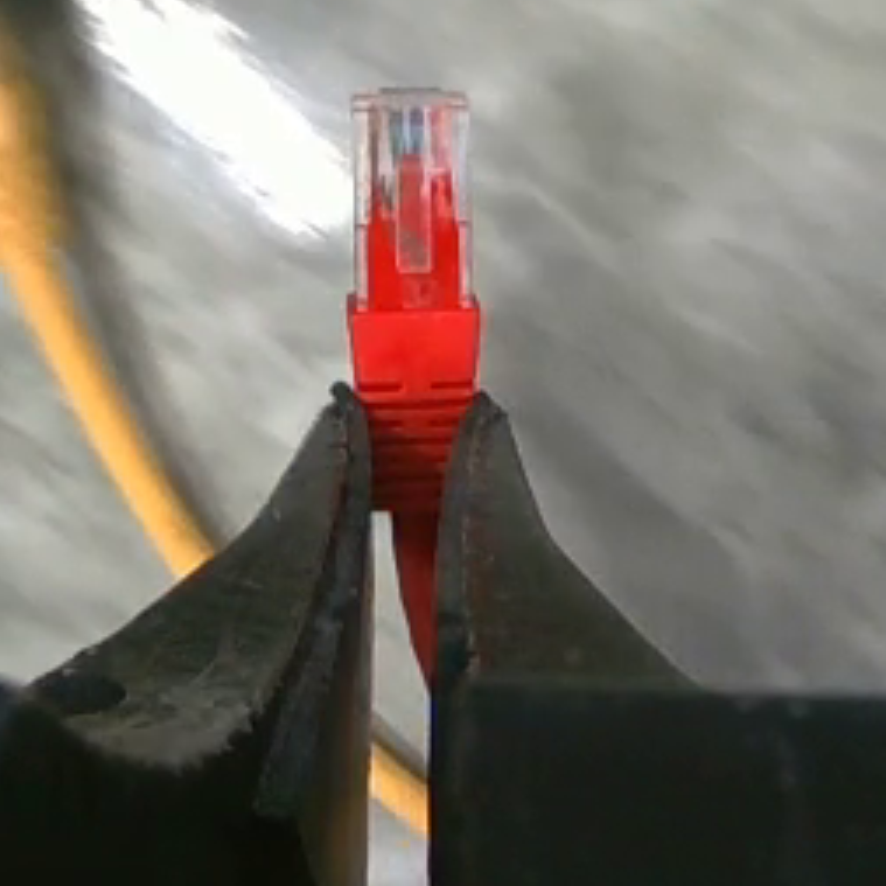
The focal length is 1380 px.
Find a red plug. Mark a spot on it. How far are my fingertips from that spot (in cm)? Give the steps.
Where the fingertips would meet: pixel (414, 444), depth ≈ 14.9 cm
Red plug: pixel (411, 316), depth ≈ 13.7 cm
Ahead = object depth − fingertip depth = 13.7 − 14.9 = -1.2 cm
Right of the fingertips ≈ 0.0 cm
Down from the fingertips ≈ -1.4 cm
Distance = √(ahead² + right² + down²) = √((-1.2)² + 0.0² + (-1.4)²) = 1.8 cm
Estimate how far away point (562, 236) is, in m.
0.178
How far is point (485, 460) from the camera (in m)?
0.126
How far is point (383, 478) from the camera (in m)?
0.128
